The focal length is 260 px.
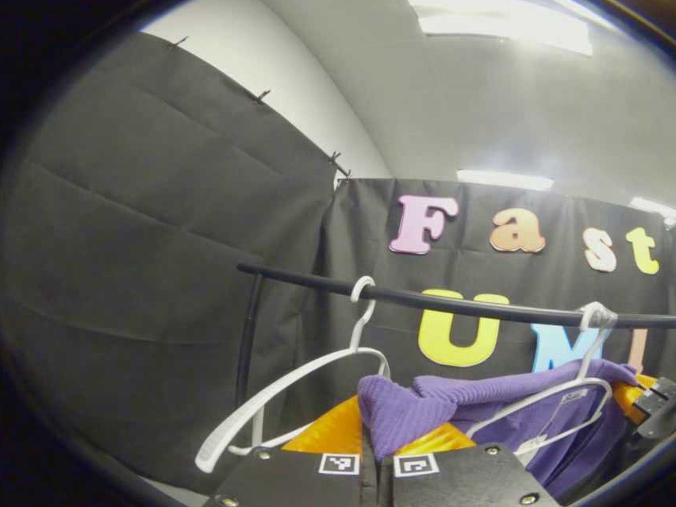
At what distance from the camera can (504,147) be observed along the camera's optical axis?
1948 millimetres

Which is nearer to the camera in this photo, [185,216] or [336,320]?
[185,216]

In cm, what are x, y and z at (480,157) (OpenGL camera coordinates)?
(151.4, 122.5, -226.9)

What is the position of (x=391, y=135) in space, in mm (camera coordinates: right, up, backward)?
(519, 1415, -2347)

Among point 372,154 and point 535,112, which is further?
point 372,154

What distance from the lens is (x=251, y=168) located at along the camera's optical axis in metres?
0.919

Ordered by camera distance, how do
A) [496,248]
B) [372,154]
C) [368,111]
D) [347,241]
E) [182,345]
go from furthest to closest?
[372,154] → [368,111] → [347,241] → [496,248] → [182,345]

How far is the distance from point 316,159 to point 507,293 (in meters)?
1.145

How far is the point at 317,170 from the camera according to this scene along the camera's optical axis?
1.259 m

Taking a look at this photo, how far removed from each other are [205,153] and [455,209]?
105.5cm

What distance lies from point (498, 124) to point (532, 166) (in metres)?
0.811

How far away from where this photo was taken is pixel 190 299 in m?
0.695

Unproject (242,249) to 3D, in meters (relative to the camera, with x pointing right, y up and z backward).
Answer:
(-0.353, 0.018, -0.885)

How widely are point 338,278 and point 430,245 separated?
419 mm

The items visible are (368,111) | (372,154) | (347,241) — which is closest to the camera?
(347,241)

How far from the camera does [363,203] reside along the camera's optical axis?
4.022 feet

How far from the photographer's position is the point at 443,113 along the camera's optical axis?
70.94 inches

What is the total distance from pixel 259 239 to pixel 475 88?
1.990 metres

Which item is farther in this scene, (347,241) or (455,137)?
(455,137)

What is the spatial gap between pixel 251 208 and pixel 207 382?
74.0 cm

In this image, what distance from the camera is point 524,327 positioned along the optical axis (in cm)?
66.8

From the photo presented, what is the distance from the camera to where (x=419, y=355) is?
0.790m

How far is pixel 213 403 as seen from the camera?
2.167 feet
